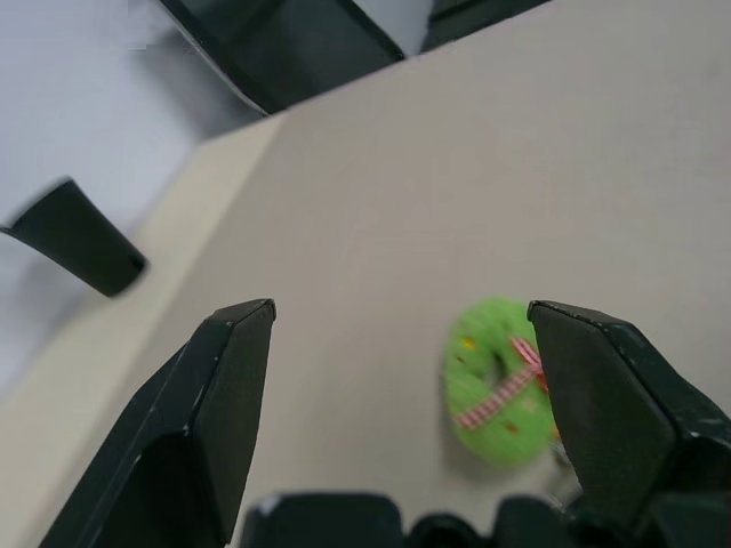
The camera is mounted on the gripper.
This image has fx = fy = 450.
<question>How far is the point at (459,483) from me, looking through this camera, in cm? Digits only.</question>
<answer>19.4</answer>
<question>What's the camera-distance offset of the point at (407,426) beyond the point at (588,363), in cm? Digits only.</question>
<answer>14.6</answer>
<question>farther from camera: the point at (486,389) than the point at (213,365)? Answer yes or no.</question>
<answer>yes</answer>
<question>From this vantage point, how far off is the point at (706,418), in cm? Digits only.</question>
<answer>6.1</answer>
